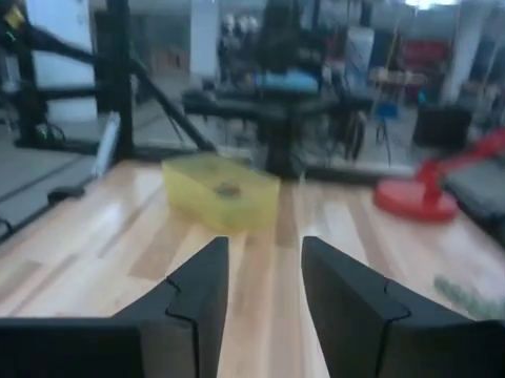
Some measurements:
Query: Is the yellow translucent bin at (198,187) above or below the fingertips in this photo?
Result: Above
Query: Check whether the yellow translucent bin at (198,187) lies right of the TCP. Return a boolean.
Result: False
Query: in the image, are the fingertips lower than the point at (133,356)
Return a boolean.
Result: False
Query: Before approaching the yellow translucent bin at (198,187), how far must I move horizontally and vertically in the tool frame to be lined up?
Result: Left: 67 millimeters, then down: 123 millimeters
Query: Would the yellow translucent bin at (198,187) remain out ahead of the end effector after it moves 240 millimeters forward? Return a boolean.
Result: True
